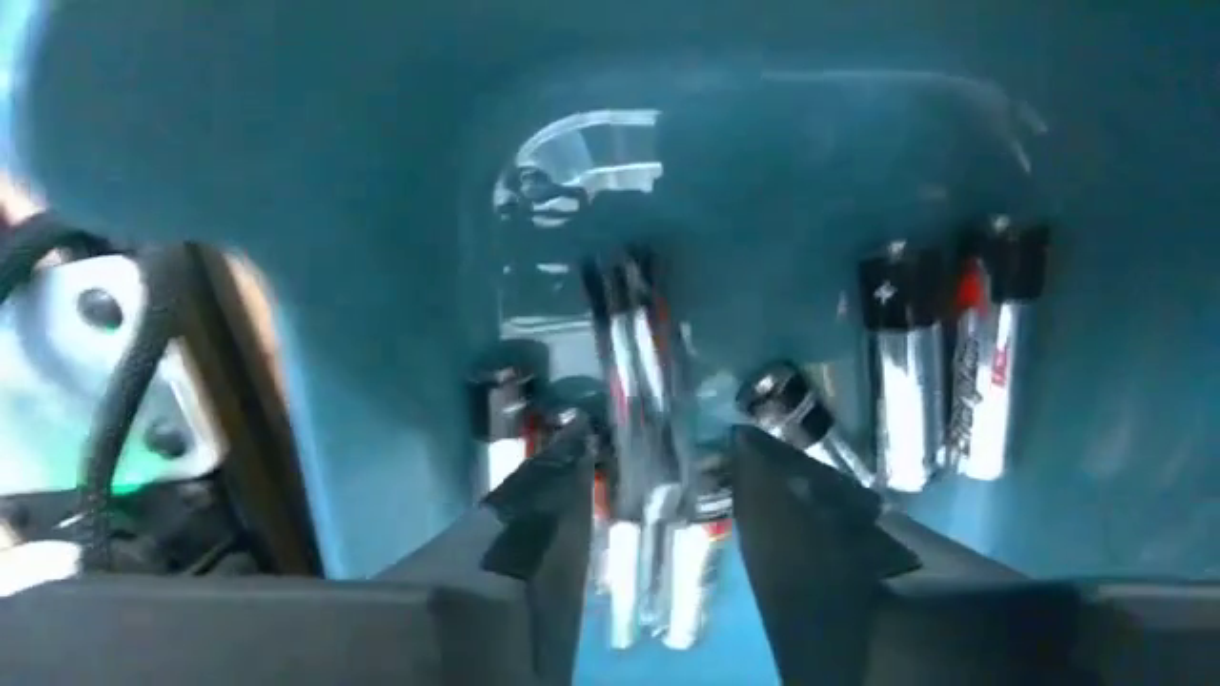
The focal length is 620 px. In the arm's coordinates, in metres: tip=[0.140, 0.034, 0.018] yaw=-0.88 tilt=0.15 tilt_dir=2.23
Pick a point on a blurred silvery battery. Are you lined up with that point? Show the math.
Blurred silvery battery: at (649, 484)
Where the gripper would land: (677, 411)
Gap right in the image ≈ -0.006 m
Gap up in the image ≈ -0.017 m
Image right, in the arm's axes = (cos(yaw), sin(yaw)) = (cos(-0.88), sin(-0.88)) = (0.637, -0.771)
Image up, in the arm's axes = (-sin(yaw), cos(yaw)) = (0.771, 0.637)
Move = gap right · image right + gap up · image up = -0.006 · (0.637, -0.771) + (-0.017) · (0.771, 0.637) = (-0.017, -0.006) m
New position = tip + move = (0.140, 0.034) + (-0.017, -0.006) = (0.123, 0.028) m
Distance to move = √((-0.017)² + (-0.006)²) = 0.018 m
Lined up (within 0.02 m)? 0.018 < 0.02, so yes
